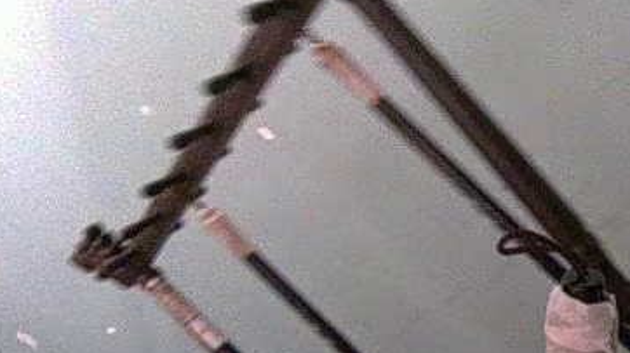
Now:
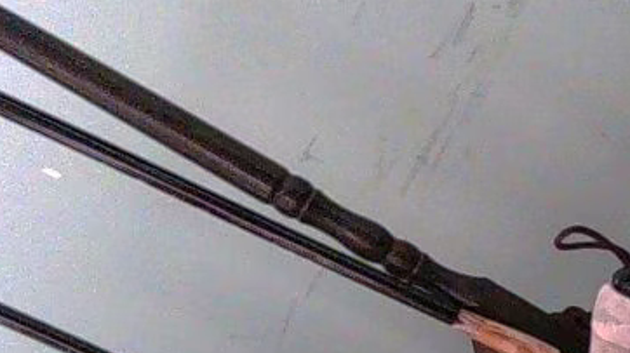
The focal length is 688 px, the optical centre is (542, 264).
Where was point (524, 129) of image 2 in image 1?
out of view
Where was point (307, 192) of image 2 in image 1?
[598, 249]
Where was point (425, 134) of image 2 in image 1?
[622, 200]
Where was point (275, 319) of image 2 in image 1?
[404, 316]
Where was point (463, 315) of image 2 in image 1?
out of view
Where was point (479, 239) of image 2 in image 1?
hidden
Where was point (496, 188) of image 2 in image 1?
out of view
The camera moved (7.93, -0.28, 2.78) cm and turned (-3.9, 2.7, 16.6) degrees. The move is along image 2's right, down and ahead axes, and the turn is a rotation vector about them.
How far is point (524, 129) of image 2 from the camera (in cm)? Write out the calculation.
Match in image 1: out of view, so can't triangulate
Depth ~ 38.2 cm
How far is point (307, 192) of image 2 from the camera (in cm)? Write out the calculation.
Match in image 1: (598, 249)
Lens distortion: small
Without the rotation = (598, 249) rotated by (3.9, -2.7, -16.6) degrees = (553, 192)
Parallax in x = 553 - 307 = 246 px
Pixels from centre = 553 - 542 = 11 px
Depth = (focal length * move right - pixels from centre * move ahead) / parallax = (688 * 7.93 - 11 * 2.78) / 246 = (5455.84 - 30.58) / 246 = 5425.26 / 246 = 22.1 cm
